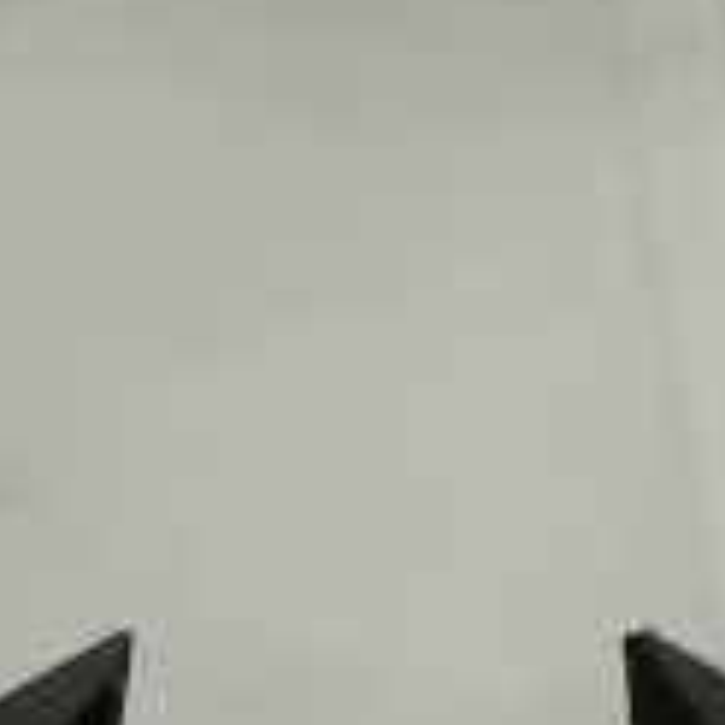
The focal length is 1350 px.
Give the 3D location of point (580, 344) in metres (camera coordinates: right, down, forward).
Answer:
(0.048, -0.004, 0.297)

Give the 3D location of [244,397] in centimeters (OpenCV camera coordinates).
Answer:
(-2.9, 0.9, 33.6)

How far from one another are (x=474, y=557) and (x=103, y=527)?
0.107 m

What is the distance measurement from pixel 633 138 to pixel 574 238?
0.080ft

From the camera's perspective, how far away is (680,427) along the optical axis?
290 millimetres

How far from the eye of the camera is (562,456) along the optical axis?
0.993 feet

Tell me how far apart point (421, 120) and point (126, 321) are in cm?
9.7

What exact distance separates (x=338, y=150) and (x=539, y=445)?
0.082 meters

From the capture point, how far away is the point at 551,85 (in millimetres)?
289

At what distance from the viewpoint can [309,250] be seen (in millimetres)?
321

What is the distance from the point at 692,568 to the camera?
11.56 inches

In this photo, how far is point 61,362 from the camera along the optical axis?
0.360 m

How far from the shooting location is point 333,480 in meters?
0.329

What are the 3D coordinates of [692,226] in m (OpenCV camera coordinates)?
(0.069, -0.028, 0.281)

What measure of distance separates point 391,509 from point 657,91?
11.4 cm

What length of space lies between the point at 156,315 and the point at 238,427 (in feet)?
0.118

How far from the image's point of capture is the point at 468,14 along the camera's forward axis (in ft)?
0.965

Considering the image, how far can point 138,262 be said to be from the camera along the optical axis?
344 millimetres
